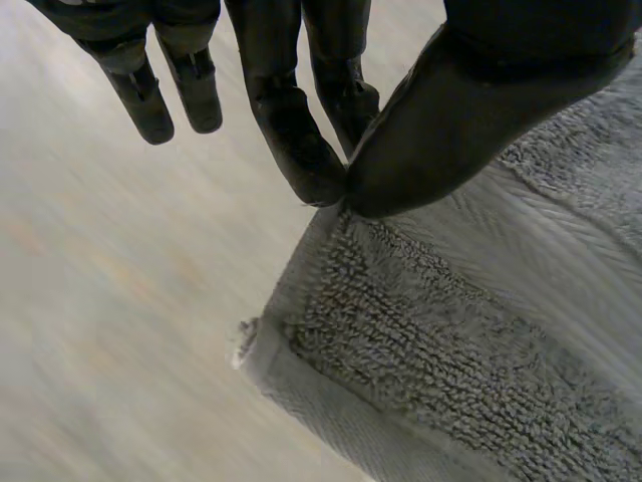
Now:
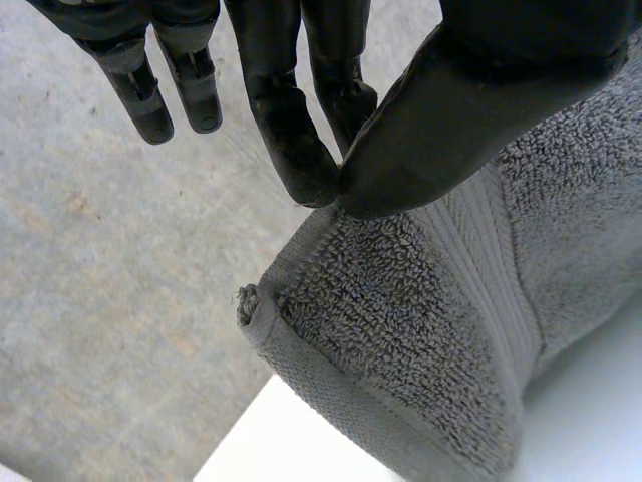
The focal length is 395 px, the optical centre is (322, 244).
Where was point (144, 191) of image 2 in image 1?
[271, 263]
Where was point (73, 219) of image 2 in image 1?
[196, 300]
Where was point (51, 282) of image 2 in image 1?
[173, 375]
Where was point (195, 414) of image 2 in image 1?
out of view
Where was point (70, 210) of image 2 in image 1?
[194, 289]
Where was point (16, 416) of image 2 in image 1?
out of view
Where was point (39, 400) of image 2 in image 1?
out of view
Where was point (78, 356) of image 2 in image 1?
[200, 468]
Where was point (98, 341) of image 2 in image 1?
[222, 449]
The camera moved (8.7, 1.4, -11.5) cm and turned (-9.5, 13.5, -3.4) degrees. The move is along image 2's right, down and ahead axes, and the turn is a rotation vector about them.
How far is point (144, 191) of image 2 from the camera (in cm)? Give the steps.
Same point in image 1: (271, 263)
Lens distortion: small
With the camera's turn undone = (271, 263) rotated by (9.5, -13.5, 3.4) degrees = (172, 190)
Disparity in x = 172 - 144 = 28 px
Pixels from centre = 172 - 322 = -150 px
Depth = (focal length × move right - pixels from centre × move ahead) / disparity = (395 × 8.7 - (-150) × (-11.5)) / 28 = (3436.5 - 1725) / 28 = 1711.5 / 28 = 61.1 cm
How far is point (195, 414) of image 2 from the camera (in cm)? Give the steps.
Same point in image 1: out of view, so can't triangulate
Estimated depth ≈ 63.0 cm
